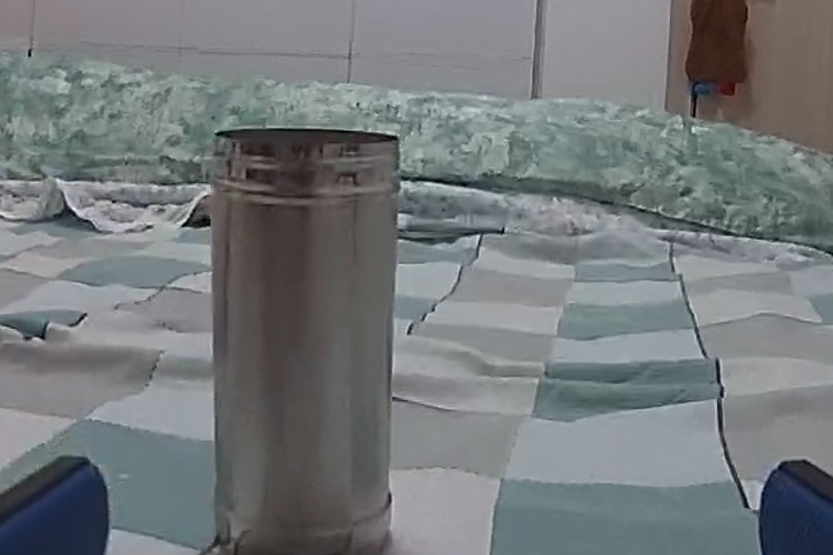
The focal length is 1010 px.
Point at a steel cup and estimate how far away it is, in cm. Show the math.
Position in the image: (303, 350)
Edges: (213, 352), (391, 352)
Apparent size = 391 - 213 = 178 px
True size ≈ 5.9 cm
Depth = focal length · true size / apparent size = 1010 · 5.9 / 178 = 33.5 cm
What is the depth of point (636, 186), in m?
1.085
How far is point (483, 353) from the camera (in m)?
0.615
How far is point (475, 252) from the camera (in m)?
0.979
